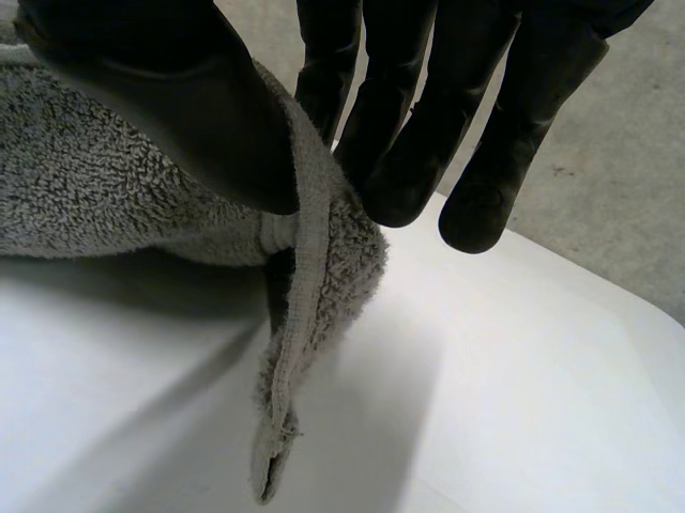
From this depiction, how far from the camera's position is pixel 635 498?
20.1 cm

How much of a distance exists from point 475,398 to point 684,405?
23.0 cm

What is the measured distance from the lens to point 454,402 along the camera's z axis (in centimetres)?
20.7

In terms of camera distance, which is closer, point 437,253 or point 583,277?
point 437,253

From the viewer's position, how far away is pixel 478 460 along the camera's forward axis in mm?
180

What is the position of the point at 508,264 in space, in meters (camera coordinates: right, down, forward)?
(0.183, 0.012, 0.454)

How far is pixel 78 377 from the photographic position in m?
0.137

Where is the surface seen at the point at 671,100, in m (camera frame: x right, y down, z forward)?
(0.420, -0.192, 0.527)

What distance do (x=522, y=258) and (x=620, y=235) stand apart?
198 millimetres

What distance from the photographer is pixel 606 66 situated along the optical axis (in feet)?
1.775

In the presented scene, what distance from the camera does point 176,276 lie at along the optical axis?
19.9 cm

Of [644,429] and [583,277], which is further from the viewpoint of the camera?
[583,277]

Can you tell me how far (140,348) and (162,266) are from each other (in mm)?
53

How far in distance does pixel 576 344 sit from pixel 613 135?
0.370m

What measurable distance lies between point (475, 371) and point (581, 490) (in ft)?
0.234

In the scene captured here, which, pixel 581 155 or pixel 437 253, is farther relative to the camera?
pixel 581 155

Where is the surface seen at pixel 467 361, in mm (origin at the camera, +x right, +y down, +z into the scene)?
(74, 63, 244)

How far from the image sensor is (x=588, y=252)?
0.612m

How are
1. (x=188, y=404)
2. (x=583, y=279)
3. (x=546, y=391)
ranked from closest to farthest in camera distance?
(x=188, y=404), (x=546, y=391), (x=583, y=279)

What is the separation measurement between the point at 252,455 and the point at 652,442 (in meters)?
0.252

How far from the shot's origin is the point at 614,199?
1.903ft

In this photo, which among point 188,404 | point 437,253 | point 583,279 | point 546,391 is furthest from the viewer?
point 583,279

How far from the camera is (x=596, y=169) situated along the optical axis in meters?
0.578
